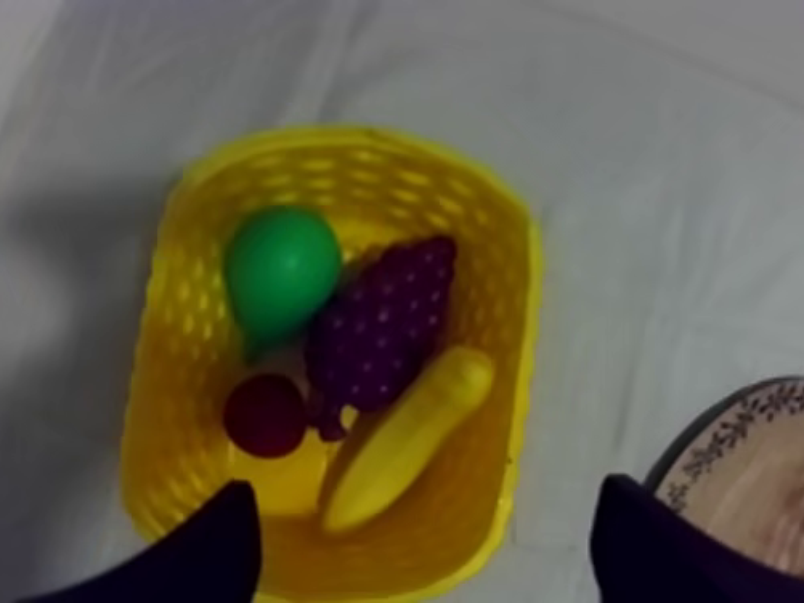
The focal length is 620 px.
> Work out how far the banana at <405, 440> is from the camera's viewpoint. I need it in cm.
33 cm
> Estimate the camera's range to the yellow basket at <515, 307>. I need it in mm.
307 mm
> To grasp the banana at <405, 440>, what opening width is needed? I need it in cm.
3 cm
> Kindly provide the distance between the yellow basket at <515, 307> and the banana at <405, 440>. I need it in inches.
4 in
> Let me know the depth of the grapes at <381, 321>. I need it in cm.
34 cm
